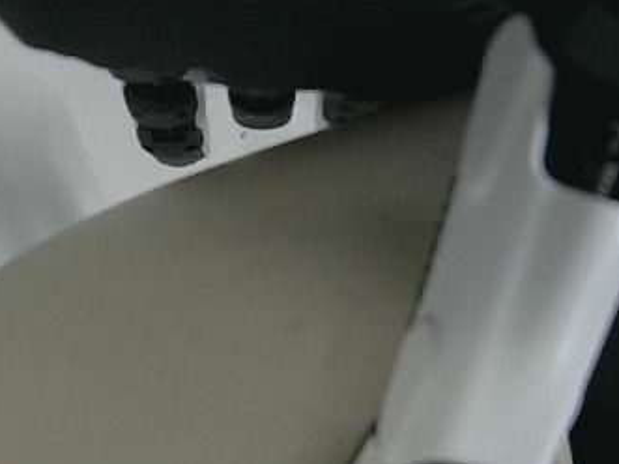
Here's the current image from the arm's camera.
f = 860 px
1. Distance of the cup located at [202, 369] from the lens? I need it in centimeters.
Around 11.9 cm
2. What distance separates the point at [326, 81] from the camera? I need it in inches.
Around 4.3 in
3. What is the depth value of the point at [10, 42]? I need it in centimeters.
Around 28.7 cm
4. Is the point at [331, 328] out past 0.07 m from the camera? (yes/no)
Yes
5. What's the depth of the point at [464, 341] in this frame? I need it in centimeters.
Around 8.5 cm
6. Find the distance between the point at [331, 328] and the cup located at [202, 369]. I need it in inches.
Around 0.8 in
